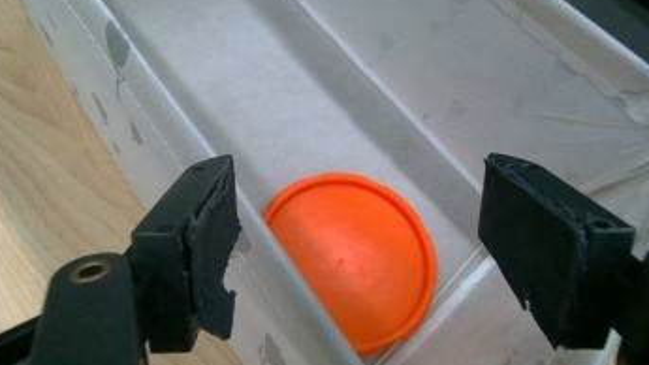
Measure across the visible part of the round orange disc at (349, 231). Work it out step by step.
True size ≈ 14.4 cm
Edges: (313, 178), (416, 326)
Size in pixels = √((416 - 313)² + (326 - 178)²) = 180 px
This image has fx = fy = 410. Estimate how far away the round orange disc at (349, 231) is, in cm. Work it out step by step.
Depth = focal length × true size / size in pixels = 410 × 14.4 / 180 = 32.8 cm
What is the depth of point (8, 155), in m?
0.322
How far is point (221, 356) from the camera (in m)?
0.289
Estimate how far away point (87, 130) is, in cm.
34.9
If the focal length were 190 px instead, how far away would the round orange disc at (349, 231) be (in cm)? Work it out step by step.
Depth = focal length × true size / size in pixels = 190 × 14.4 / 180 = 15.2 cm
